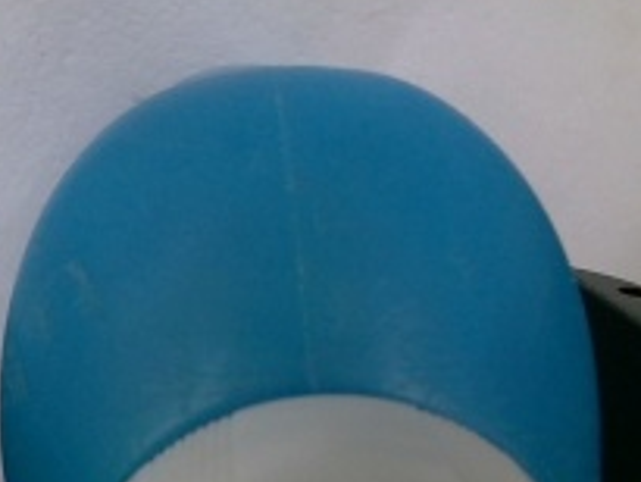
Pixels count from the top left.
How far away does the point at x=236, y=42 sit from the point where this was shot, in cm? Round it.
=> 21 cm, roughly.
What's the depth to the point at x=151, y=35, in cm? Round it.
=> Depth: 20 cm.
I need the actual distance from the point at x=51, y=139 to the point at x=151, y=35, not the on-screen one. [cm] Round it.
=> Approximately 4 cm.
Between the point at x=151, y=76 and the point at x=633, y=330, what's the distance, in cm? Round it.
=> Just about 15 cm.
